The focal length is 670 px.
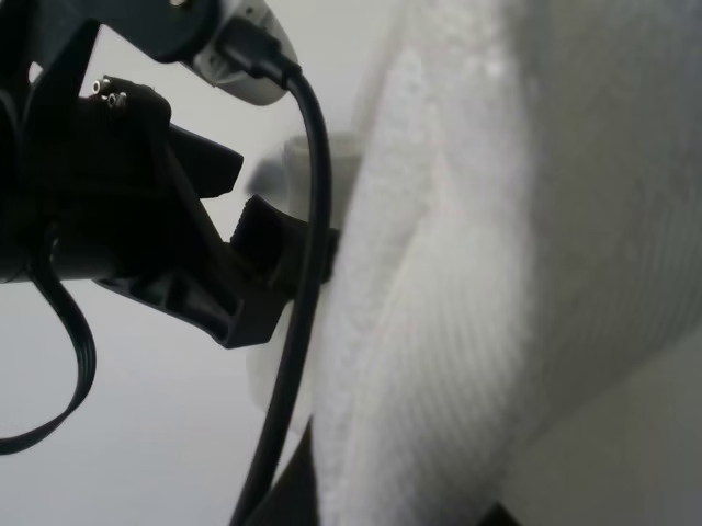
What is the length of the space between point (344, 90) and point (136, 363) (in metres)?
0.195

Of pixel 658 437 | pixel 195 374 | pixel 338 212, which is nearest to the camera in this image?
pixel 658 437

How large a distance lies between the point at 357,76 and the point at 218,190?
7.9cm

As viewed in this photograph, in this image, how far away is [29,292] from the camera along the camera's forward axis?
0.440m

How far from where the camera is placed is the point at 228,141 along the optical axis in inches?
13.34

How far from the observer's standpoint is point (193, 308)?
216 millimetres

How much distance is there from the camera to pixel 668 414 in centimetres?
21.9

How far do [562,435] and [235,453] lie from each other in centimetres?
16.6

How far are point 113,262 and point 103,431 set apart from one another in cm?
22.4

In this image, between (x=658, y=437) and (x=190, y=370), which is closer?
(x=658, y=437)

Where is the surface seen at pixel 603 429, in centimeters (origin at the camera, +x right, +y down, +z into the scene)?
(8.6, 5.6, 23.1)

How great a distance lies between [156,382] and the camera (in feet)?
1.208

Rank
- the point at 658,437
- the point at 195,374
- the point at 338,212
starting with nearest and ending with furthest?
the point at 658,437 < the point at 338,212 < the point at 195,374

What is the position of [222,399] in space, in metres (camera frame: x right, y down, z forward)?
(-0.066, 0.068, 0.339)

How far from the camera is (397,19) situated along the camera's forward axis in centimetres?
28.3

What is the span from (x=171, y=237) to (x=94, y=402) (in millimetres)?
227

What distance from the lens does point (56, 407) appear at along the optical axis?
1.388 ft

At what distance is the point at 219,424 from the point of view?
339 millimetres

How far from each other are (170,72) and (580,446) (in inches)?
10.93

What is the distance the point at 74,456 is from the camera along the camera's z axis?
16.29 inches

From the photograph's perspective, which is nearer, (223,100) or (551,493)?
(551,493)

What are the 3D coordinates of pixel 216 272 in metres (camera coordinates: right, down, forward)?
(-0.043, 0.002, 0.210)
